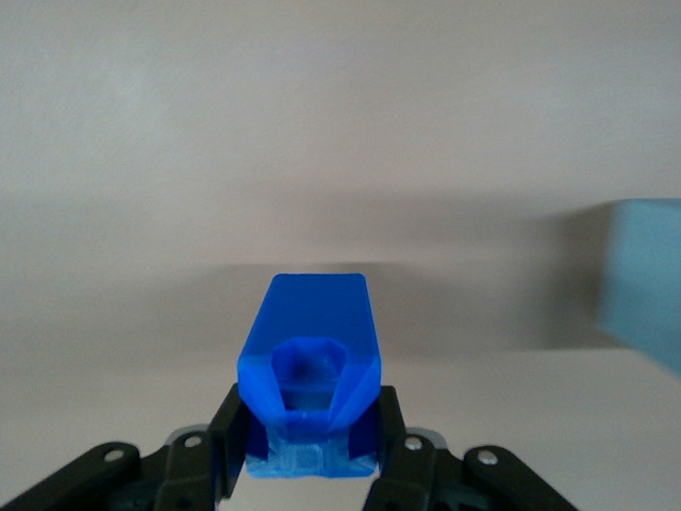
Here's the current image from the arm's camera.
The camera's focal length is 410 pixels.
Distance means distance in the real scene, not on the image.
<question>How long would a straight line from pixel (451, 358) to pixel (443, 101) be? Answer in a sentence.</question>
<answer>The distance separating pixel (451, 358) and pixel (443, 101) is roughly 16.9 cm.</answer>
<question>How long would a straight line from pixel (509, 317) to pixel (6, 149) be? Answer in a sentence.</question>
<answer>The distance separating pixel (509, 317) and pixel (6, 149) is roughly 33.1 cm.</answer>
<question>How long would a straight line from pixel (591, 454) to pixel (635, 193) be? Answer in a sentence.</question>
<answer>The distance separating pixel (591, 454) and pixel (635, 193) is roughly 19.7 cm.</answer>
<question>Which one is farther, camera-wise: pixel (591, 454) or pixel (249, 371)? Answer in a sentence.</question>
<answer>For pixel (591, 454) versus pixel (249, 371), the deeper object is pixel (591, 454).</answer>
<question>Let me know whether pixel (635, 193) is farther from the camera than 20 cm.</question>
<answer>Yes</answer>
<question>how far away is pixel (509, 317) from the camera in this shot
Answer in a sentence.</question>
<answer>In camera coordinates, pixel (509, 317) has a depth of 27.9 cm.</answer>
